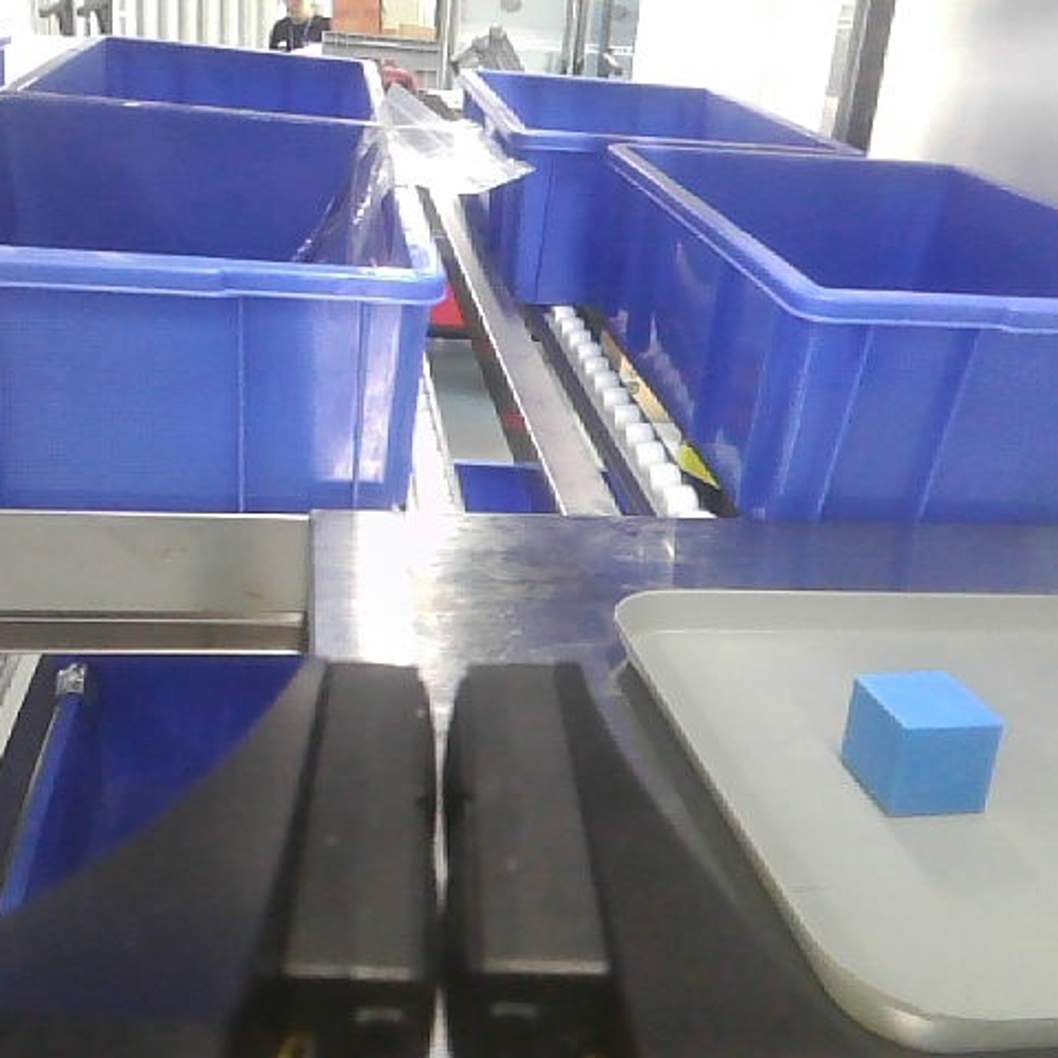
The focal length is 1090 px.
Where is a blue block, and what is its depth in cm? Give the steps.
Location: (918, 739)
Edges: (922, 671), (922, 814)
Apparent span = 814 - 671 = 143 px
Physical span ~ 5.0 cm
Depth = focal length * physical span / apparent span = 1090 * 5.0 / 143 = 38.1 cm
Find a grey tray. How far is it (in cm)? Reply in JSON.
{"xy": [981, 931], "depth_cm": 32.0}
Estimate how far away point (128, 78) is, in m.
1.322
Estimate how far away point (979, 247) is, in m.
0.966
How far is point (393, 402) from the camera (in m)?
0.615
